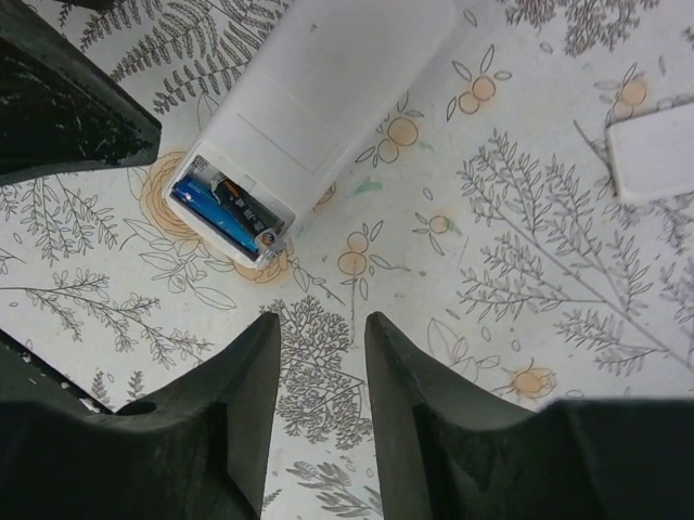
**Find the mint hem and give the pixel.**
No mint hem in this image.

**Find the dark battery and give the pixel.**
x=240, y=194

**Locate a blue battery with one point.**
x=210, y=212

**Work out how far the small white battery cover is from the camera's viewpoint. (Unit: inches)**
Approx. 7.7 inches.

